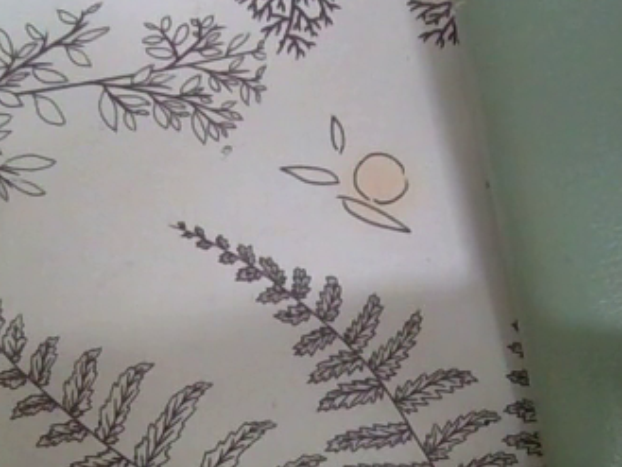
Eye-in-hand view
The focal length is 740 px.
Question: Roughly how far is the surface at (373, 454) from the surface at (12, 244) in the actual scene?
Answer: It's about 0.056 meters.

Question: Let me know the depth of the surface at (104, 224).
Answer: Depth: 0.099 meters.

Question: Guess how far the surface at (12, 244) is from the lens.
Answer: 0.098 meters or so.

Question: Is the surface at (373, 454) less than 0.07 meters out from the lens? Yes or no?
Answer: no

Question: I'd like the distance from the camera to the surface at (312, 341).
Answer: 0.099 meters, roughly.

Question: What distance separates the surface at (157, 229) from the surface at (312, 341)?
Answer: I'd say 0.026 meters.

